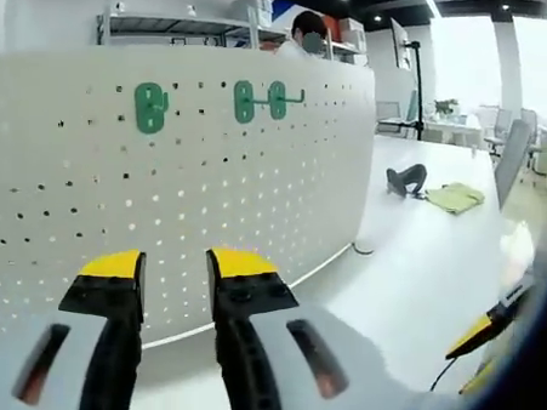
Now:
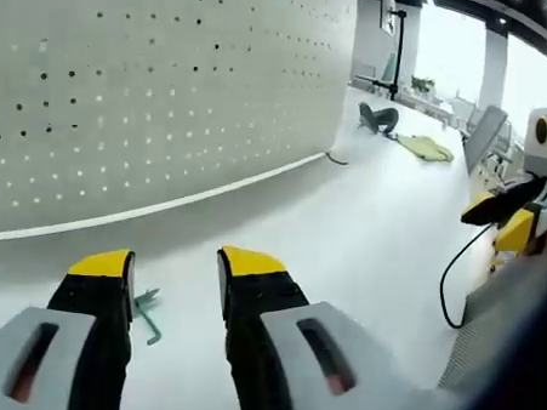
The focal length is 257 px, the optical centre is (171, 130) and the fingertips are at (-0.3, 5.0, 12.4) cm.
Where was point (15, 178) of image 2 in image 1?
[32, 297]
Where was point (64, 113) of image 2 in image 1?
[72, 246]
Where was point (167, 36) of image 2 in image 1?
[170, 193]
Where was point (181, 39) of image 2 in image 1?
[185, 193]
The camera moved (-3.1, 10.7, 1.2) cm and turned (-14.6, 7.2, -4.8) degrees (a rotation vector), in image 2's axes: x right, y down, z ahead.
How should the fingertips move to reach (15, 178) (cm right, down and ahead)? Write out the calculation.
In image 1: (32, 297)
Lens distortion: too large to triangulate
Estimated depth: about 22.1 cm
Right of the camera: about -15.7 cm
Down from the camera: about 4.8 cm
From the fingertips = (right, down, depth) - fingertips = (-15.7, 4.8, 22.1) - (-0.3, 5.0, 12.4) = (-15.4, -0.2, 9.7) cm
Between the fingers? no
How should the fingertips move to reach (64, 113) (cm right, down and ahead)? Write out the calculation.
In image 1: (72, 246)
Lens distortion: too large to triangulate
Estimated depth: about 22.4 cm
Right of the camera: about -9.9 cm
Down from the camera: about -1.6 cm
From the fingertips = (right, down, depth) - fingertips = (-9.9, -1.6, 22.4) - (-0.3, 5.0, 12.4) = (-9.6, -6.6, 10.0) cm
Between the fingers? no
